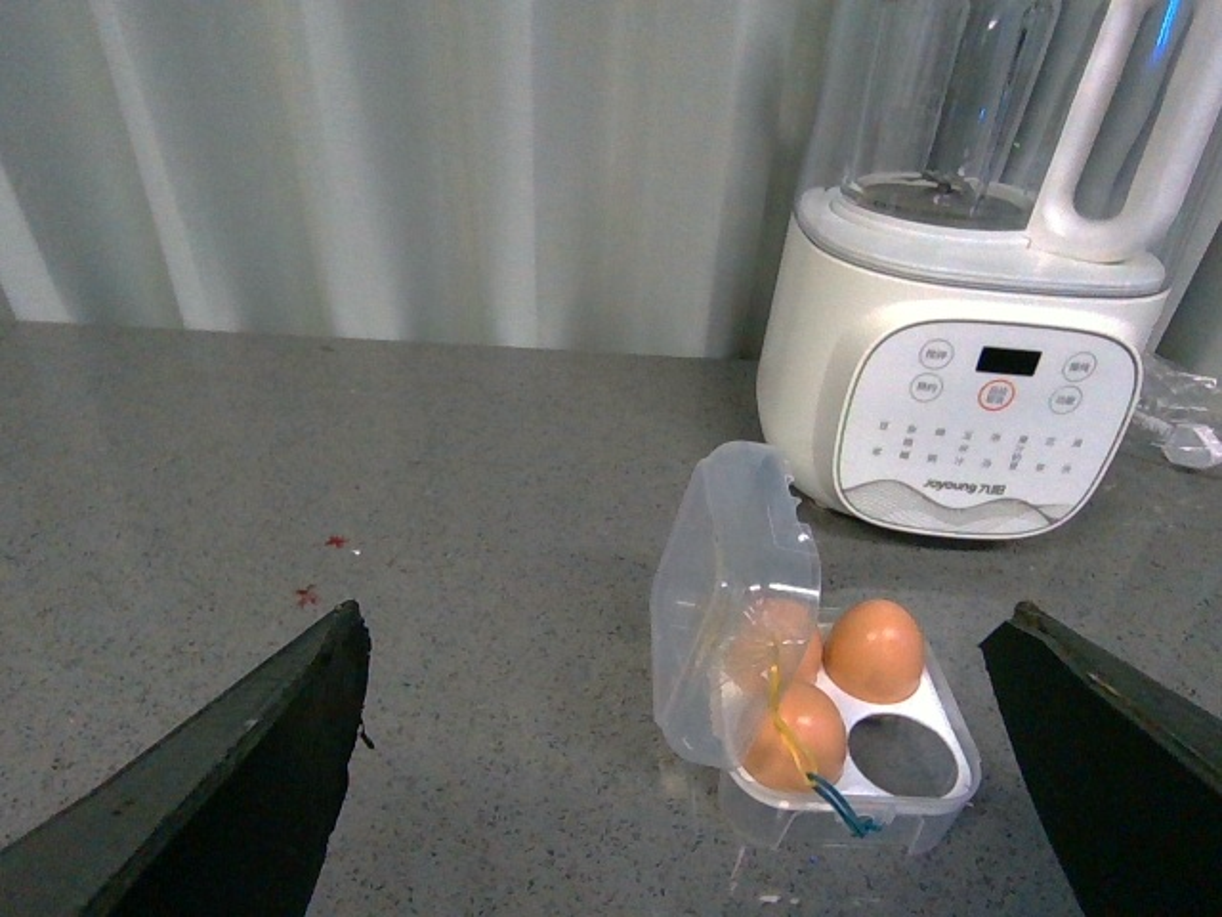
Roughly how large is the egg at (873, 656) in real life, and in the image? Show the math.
Physical size: about 4.3 cm
Endpoints: (873, 600), (873, 702)
Apparent size = 702 - 600 = 102 px
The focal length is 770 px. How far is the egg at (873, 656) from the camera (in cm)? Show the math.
Distance from the camera = focal length * physical size / apparent size = 770 * 4.3 / 102 = 32.5 cm
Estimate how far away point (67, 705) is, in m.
0.335
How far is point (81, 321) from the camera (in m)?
0.704
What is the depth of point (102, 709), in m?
0.334
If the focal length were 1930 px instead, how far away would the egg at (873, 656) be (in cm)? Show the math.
Distance from the camera = focal length * physical size / apparent size = 1930 * 4.3 / 102 = 81.4 cm
